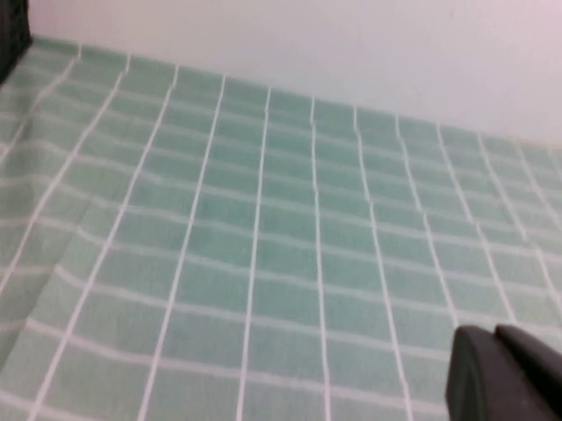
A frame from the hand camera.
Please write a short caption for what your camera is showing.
A bare green surface with a grid of pale lines, seen from a robot's camera.
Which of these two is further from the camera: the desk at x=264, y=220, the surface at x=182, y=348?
the desk at x=264, y=220
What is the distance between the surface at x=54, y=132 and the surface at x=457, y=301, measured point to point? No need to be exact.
roughly 33 centimetres
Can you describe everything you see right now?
I see a flat, muted green surface covered with a grid of pale lines, with a plain, light-coloured background beyond it. A dark object, probably part of my gripper, pokes in at the bottom right corner, and there is another dark patch at the top left edge. Nothing appears to be lying on the gridded surface.
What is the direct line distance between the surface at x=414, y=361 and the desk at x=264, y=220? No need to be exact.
roughly 15 centimetres
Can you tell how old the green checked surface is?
No, I can't tell its age from this photo.
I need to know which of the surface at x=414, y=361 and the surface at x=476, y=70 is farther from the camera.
the surface at x=476, y=70
